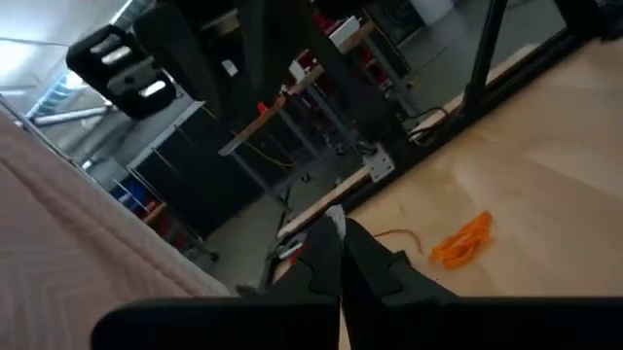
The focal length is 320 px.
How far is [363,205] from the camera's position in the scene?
62.9cm

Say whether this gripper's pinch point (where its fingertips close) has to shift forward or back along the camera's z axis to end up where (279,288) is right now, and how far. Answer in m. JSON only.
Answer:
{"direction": "back", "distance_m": 0.048}

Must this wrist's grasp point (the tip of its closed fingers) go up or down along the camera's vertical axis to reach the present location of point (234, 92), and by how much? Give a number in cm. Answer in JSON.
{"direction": "up", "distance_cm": 6.1}

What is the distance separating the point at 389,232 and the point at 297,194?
335.0 cm

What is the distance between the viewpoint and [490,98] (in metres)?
0.565

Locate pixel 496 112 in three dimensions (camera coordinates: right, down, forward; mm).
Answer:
(324, -116, 553)

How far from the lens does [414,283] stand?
0.063 m

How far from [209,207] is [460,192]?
5.254m

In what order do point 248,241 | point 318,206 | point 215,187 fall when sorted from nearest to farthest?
point 318,206
point 248,241
point 215,187

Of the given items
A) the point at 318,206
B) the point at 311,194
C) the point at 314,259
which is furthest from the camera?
the point at 311,194

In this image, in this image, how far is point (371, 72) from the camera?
11.347 feet

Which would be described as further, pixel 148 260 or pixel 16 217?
pixel 148 260

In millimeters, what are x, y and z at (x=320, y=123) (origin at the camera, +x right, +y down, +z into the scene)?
(77, -575, 3370)

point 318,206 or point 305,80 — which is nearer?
point 318,206

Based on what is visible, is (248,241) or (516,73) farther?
(248,241)

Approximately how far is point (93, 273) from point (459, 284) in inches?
44.93

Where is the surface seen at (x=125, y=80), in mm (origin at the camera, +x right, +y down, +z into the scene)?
(-119, -62, 197)

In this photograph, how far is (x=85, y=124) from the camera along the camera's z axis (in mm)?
4678

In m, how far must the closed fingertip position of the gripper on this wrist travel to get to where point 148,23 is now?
0.151

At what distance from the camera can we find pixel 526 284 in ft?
0.901

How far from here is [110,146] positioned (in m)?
5.178

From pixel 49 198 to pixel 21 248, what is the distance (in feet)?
0.725

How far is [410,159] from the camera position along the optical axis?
0.609 m

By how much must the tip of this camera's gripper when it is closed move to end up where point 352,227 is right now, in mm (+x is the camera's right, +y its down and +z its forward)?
(2, -4, -14)

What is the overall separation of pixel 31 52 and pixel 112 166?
2.016 m

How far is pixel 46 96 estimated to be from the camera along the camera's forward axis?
4.000m

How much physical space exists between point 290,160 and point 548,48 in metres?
3.456
